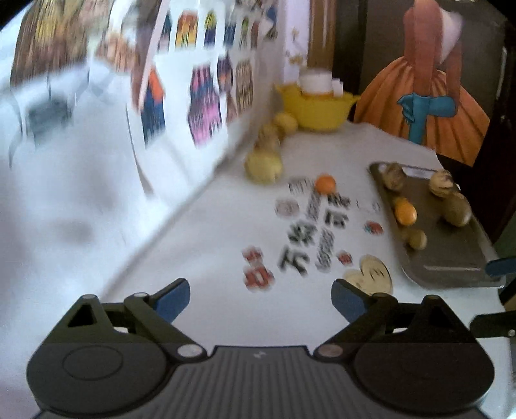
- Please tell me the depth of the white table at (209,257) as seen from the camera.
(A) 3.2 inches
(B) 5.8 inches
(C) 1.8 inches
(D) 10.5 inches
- (D)
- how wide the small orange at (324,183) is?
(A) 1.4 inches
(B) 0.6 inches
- (A)
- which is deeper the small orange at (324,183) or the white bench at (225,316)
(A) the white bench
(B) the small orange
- (B)
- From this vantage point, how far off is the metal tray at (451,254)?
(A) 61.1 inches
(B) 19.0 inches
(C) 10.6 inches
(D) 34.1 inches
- (C)
